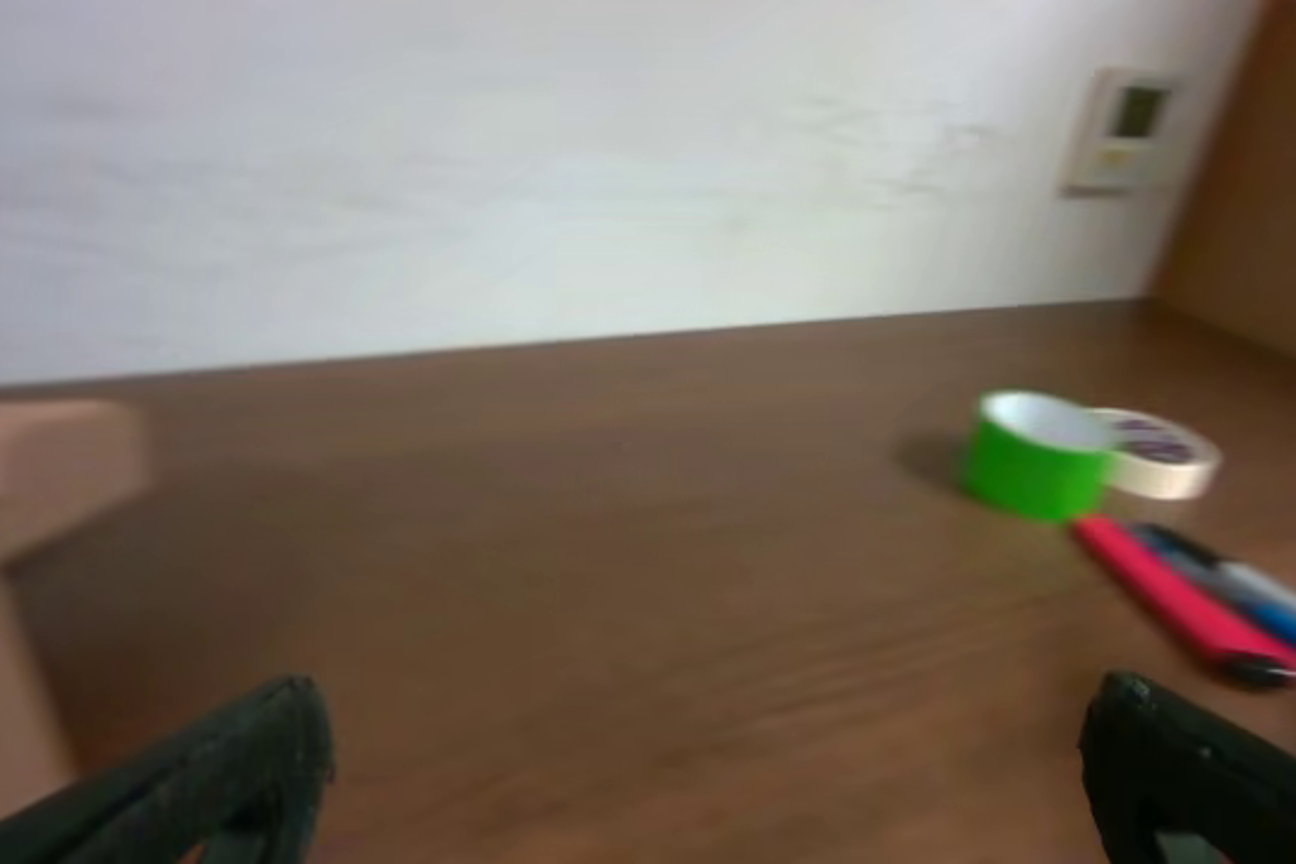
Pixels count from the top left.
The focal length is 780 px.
depth at the green roll near (1038, 459): 0.474 m
width of the green roll near (1038, 459) in scene: 0.080 m
